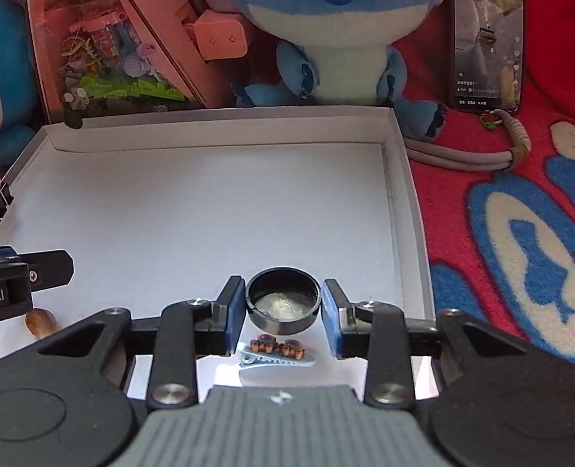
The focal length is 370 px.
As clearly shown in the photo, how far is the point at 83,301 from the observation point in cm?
20.6

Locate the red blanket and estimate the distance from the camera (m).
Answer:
(538, 227), 0.212 m

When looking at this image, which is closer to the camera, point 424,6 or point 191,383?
point 191,383

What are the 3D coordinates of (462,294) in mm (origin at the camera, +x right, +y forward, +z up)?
(98, 194, -36)

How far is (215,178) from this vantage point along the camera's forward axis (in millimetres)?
260

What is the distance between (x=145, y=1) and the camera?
8.30 inches

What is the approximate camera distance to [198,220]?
239mm

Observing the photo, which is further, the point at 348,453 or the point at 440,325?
the point at 440,325

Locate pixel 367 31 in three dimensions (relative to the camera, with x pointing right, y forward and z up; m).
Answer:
(0.052, 0.211, 0.128)

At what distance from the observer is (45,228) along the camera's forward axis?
0.796ft

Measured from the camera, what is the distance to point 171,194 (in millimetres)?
254

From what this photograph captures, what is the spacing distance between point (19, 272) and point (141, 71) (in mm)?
197

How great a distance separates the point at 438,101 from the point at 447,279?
7.19 inches

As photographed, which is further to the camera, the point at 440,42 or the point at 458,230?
the point at 440,42

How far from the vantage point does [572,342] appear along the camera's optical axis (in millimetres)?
164

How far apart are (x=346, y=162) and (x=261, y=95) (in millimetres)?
78

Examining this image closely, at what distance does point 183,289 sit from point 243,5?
0.19 m

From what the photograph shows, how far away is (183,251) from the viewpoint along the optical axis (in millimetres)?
226
